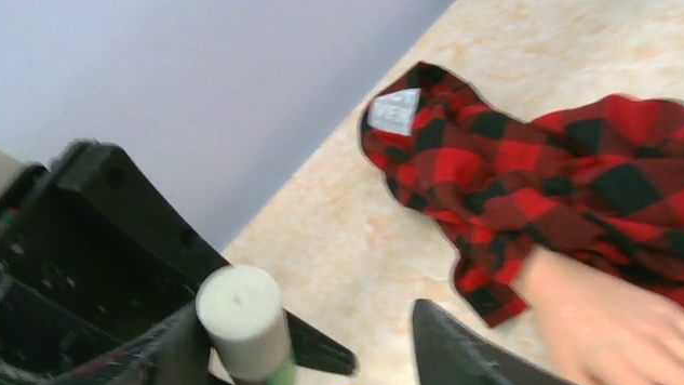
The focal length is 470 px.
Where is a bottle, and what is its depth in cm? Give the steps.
Position in the image: (239, 297)
Opposite edges: (213, 342), (287, 326)
Span in the image = √((287 - 213)² + (342 - 326)²) = 76 px
Real span ≈ 2.1 cm
Depth = focal length × real span / span in the image = 470 × 2.1 / 76 = 13.0 cm
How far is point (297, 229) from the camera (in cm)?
63.8
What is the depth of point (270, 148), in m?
0.750
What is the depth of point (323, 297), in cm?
54.6
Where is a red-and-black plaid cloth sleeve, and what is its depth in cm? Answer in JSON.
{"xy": [640, 186], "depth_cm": 33.8}
